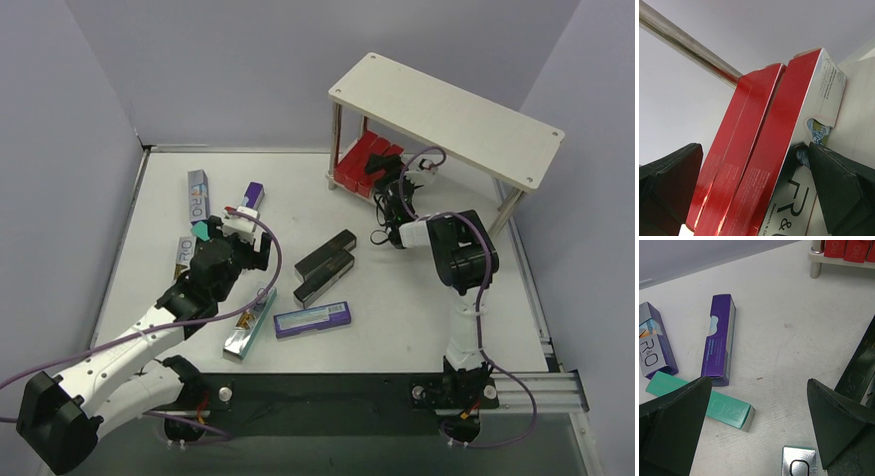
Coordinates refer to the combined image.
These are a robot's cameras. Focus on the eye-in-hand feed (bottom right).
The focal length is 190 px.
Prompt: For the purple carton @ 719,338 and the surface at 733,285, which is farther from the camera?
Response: surface at 733,285

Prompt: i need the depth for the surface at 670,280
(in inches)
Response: 20.9

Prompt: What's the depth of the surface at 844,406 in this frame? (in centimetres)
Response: 8.7

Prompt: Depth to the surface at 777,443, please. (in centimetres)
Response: 30.8

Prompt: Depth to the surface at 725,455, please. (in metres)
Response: 0.312

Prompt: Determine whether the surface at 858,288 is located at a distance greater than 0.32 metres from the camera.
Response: yes

